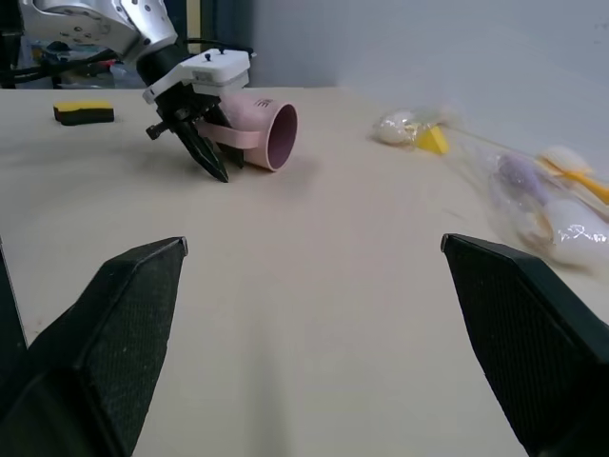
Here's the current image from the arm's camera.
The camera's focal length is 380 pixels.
Compared with the yellow-and-black block @ 84,112, is the pale pink mug @ 263,133 farther from the camera?
A: No B: Yes
-> A
Depth reading at the spot at pixel 117,26?
A: 859 mm B: 322 mm C: 526 mm
-> B
Is the spot at pixel 262,363 located more distant from the camera compared to the spot at pixel 476,251?
A: No B: Yes
-> B
